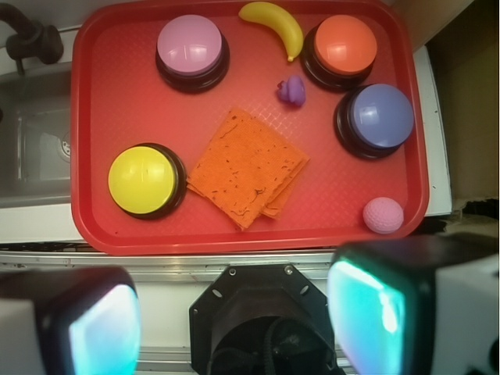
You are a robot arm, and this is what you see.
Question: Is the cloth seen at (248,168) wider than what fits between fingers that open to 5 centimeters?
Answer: yes

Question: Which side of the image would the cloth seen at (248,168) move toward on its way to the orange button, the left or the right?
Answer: right

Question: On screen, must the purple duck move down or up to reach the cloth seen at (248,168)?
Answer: down

